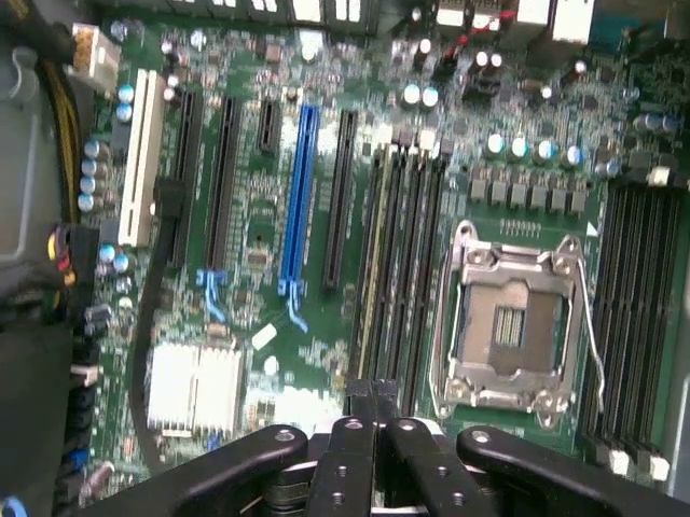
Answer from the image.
* **the point at column 552, row 290 camera depth:** 0.22 metres
* **the point at column 552, row 290 → the point at column 617, row 195 length:** 0.06 metres
* **the point at column 96, row 267 depth estimate:** 0.22 metres
* **estimated depth of the point at column 646, row 259:** 0.22 metres
* **the point at column 530, row 281 z distance from camera:** 0.22 metres
* **distance camera to the point at column 70, row 296:** 0.20 metres
